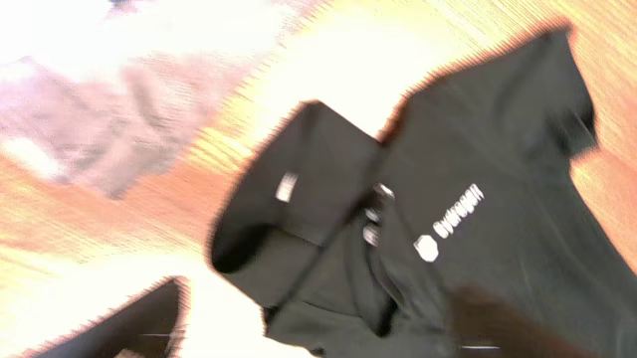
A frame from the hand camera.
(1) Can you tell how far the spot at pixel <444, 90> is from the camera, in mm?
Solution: ~312 mm
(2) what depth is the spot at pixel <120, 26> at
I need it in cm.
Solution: ~21.2 cm
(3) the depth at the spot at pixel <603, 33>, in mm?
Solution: ~353 mm
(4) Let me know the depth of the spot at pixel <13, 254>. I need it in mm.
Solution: ~265 mm
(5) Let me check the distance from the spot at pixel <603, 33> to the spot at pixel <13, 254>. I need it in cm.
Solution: ~61.5 cm
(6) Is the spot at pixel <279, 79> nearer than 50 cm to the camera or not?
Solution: Yep
